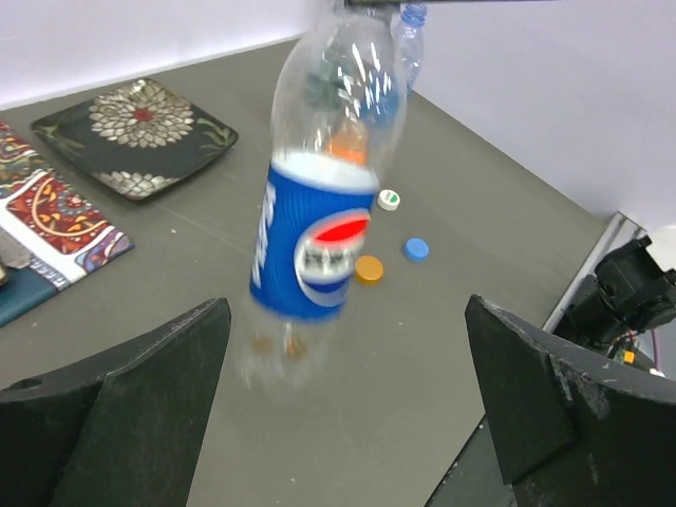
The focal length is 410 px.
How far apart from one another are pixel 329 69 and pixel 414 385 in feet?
1.203

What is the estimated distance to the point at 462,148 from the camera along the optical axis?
2.504 feet

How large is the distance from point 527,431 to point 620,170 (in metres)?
0.763

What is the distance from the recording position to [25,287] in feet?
1.324

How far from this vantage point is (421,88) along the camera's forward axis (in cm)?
86.8

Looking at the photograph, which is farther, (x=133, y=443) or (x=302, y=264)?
(x=302, y=264)

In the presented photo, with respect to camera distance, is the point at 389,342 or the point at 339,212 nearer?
the point at 339,212

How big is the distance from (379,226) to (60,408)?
21.04 inches

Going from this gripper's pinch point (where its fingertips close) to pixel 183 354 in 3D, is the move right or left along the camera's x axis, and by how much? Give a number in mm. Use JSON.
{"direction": "left", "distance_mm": 44}

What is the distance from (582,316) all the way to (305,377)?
362mm

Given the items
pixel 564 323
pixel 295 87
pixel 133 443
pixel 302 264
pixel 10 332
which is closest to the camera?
pixel 133 443

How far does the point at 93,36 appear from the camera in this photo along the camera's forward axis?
60.2 cm

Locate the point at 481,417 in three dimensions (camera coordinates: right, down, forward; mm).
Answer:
(150, 178, 448)

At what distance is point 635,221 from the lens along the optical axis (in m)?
0.731

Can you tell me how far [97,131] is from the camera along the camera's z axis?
1.811ft

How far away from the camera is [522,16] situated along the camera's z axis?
2.253 ft

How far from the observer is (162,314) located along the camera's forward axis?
0.430 metres

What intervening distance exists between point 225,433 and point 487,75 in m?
0.739

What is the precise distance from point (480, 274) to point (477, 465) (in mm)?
254

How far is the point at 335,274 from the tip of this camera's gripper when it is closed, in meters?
0.066

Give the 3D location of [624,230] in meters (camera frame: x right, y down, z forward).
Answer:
(0.497, -0.041, 0.722)

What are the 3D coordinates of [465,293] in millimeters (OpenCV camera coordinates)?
(162, 52, 550)

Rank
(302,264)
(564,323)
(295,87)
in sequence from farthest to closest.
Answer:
(564,323), (302,264), (295,87)

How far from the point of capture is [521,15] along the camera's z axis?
2.253 feet

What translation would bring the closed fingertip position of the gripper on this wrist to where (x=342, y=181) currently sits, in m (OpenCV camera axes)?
(-0.001, -0.052, 0.039)

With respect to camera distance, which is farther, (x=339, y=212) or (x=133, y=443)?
(x=339, y=212)

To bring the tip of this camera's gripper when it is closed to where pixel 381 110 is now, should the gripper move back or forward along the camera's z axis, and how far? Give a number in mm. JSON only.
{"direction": "forward", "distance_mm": 30}
